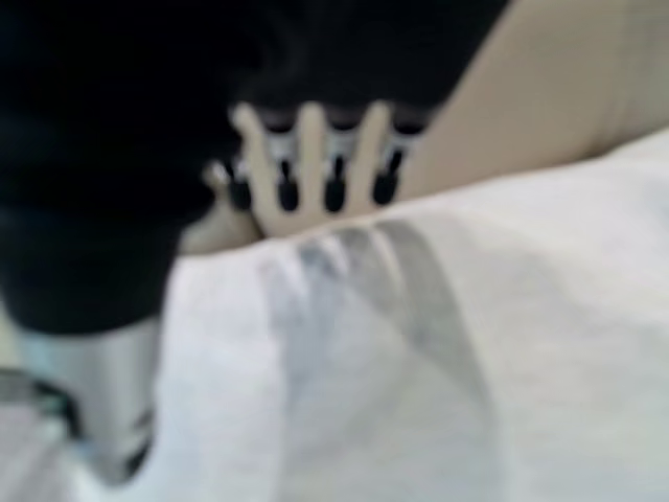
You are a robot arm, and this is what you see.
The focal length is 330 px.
Is the point at [568, 304] more than 7 centimetres from where the picture was taken?
Answer:
Yes
camera-to-point at [362, 345] minus camera-to-point at [282, 91]? In cm, please. Roughly is fine.
Answer:
Estimated 6 centimetres.
Depth to the point at [508, 428], please. In cm, please. Roughly is fine.
Answer:
About 11 centimetres from the camera.
